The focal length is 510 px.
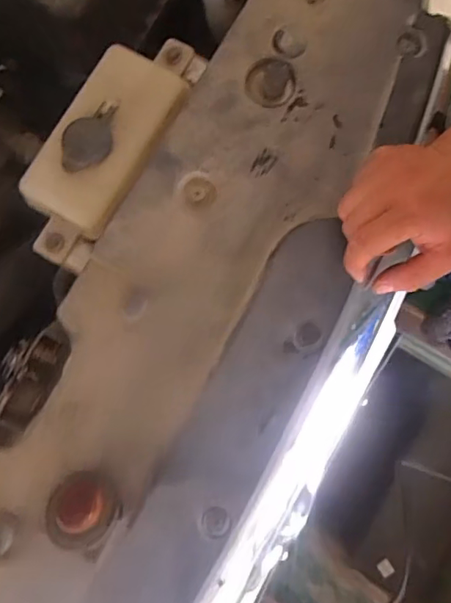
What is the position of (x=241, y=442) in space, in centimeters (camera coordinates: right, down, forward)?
(1.5, 10.5, 42.3)

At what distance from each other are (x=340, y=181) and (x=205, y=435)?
0.772ft

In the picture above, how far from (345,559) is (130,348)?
1.891 m

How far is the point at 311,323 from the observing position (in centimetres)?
42.2

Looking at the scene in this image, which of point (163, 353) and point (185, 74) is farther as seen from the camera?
point (185, 74)

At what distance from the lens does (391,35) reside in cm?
42.9

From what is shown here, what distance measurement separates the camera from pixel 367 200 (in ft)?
1.248

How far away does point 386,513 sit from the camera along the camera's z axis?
211.5cm

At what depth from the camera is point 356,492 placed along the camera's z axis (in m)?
2.112

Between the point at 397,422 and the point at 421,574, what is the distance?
526 mm

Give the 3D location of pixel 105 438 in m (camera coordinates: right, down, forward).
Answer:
(-0.093, 0.103, 0.438)

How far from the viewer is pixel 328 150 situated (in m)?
0.431

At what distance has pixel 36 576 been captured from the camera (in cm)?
43.6

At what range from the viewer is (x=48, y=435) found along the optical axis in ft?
1.475

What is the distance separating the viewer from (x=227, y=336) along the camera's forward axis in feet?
1.384

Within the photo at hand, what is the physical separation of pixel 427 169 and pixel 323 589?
1.591 m

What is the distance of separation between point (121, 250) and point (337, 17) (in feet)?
0.933

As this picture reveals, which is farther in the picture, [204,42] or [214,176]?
[204,42]

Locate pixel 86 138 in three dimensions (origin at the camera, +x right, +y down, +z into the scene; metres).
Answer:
(-0.120, -0.147, 0.446)

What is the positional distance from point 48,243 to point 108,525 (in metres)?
0.246

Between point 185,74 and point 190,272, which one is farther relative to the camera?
point 185,74

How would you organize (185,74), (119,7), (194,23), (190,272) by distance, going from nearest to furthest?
(190,272) < (185,74) < (119,7) < (194,23)

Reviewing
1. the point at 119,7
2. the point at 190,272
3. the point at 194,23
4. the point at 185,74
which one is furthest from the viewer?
the point at 194,23
